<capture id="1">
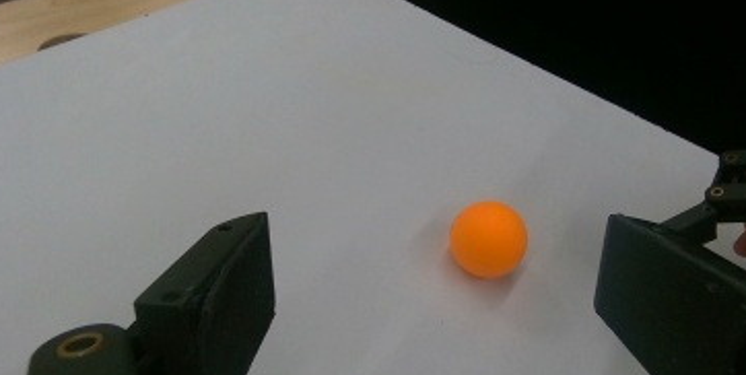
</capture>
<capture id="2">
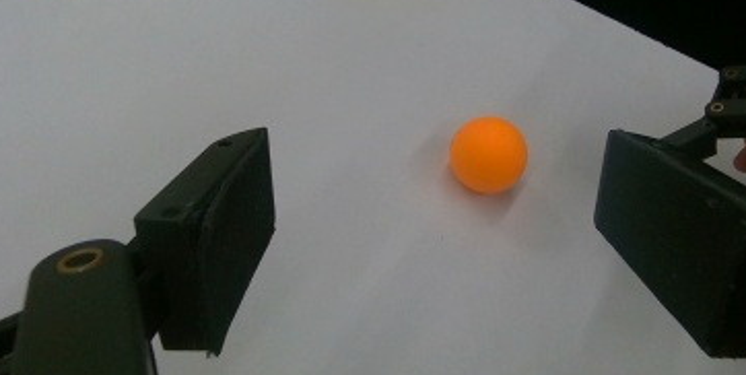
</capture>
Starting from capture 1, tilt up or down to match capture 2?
down
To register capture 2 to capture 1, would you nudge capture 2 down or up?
down
